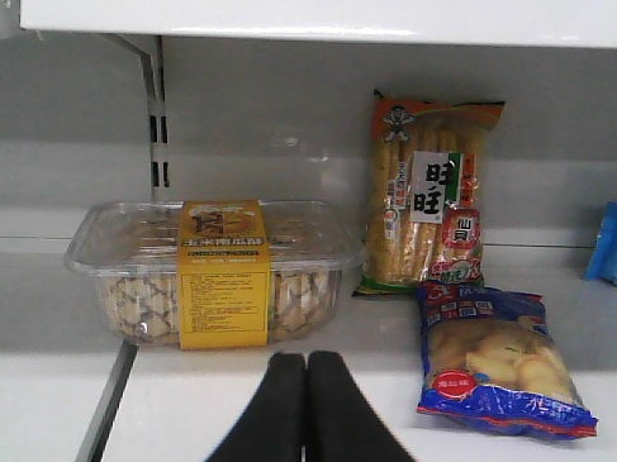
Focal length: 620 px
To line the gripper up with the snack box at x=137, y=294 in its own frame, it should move 13 cm to the left and 15 cm down.
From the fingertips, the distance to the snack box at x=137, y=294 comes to 41 cm.
